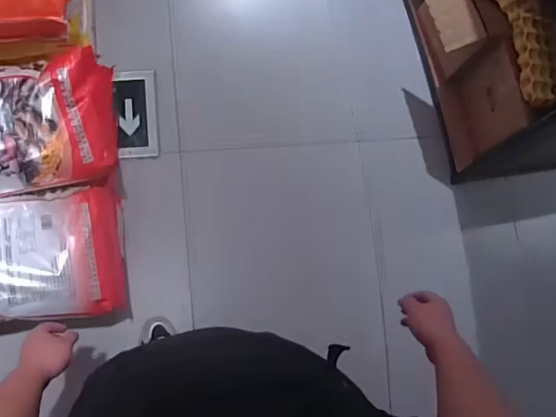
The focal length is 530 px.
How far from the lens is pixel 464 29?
1.607 m

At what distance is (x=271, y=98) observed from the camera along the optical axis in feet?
6.043

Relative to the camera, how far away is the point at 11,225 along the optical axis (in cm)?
104.9

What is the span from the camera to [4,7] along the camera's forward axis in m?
0.911

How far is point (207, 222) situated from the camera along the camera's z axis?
1685 millimetres

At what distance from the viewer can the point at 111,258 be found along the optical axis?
1.172 metres

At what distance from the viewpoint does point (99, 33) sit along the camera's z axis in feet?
5.613

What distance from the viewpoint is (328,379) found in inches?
17.95
